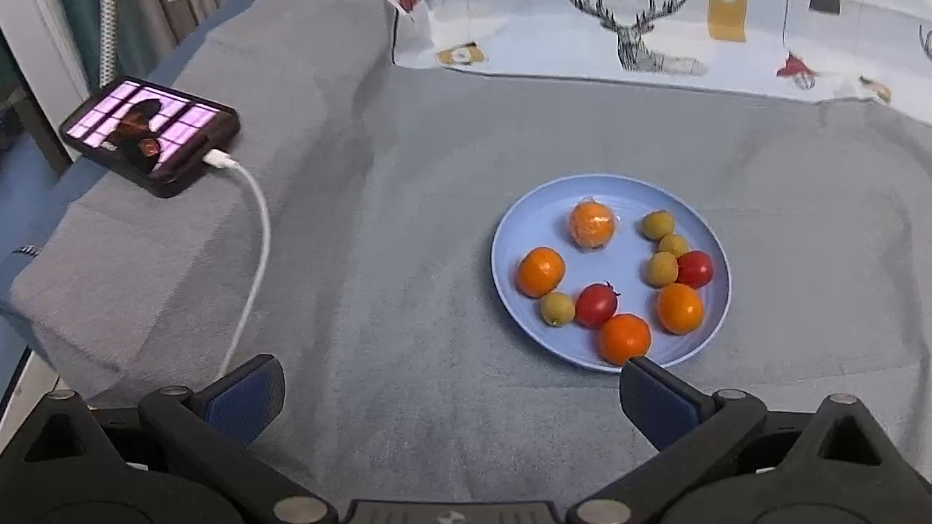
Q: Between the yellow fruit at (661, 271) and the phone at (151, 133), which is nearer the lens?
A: the phone
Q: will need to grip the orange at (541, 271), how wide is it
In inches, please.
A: 1.3 in
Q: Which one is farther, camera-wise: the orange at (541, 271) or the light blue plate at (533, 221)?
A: the light blue plate
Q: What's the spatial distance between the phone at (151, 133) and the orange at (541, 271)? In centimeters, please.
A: 29.3 cm
